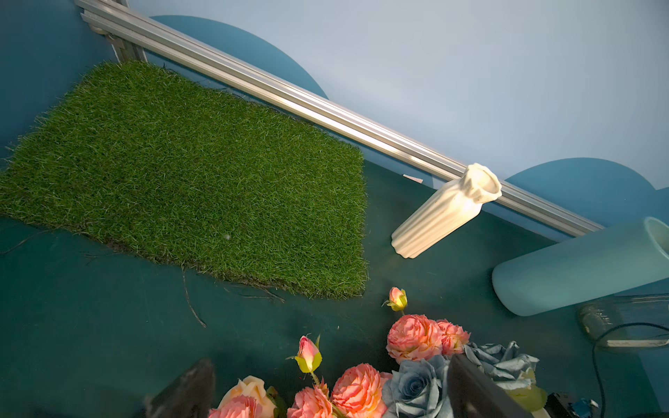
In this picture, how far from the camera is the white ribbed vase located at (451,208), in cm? ~29.8 centimetres
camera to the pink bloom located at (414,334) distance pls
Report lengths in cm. ~29.4 centimetres
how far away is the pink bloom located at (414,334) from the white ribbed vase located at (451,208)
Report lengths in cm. ~15.6 centimetres
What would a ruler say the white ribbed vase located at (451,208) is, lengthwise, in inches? ~6.8 inches
